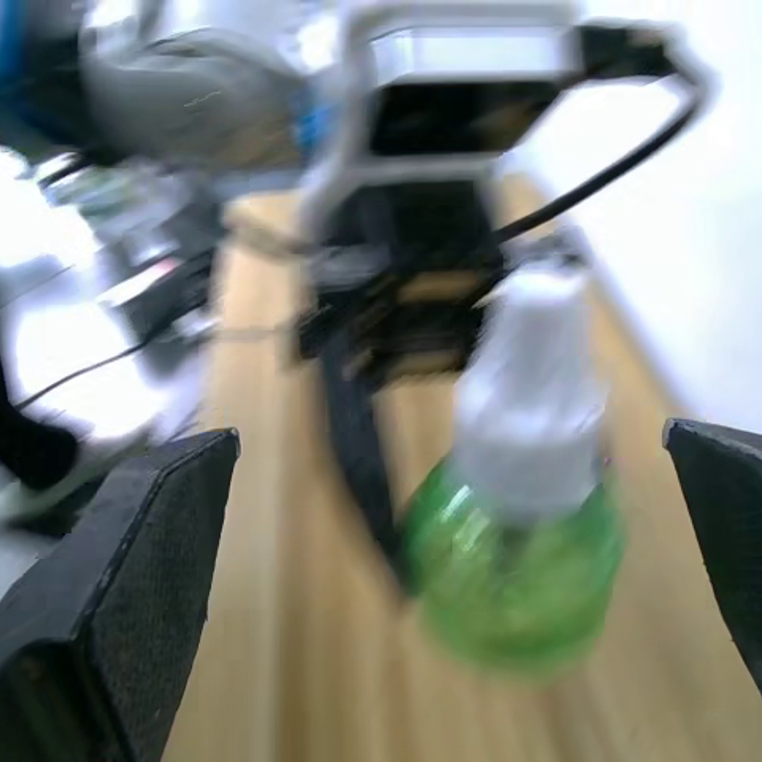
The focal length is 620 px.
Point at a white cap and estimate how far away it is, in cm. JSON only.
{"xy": [531, 400], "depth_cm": 10.3}
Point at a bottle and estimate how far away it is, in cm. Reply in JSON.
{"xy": [513, 535], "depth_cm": 12.1}
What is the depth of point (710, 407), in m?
0.389
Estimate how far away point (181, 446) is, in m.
0.089
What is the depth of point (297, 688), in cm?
26.9
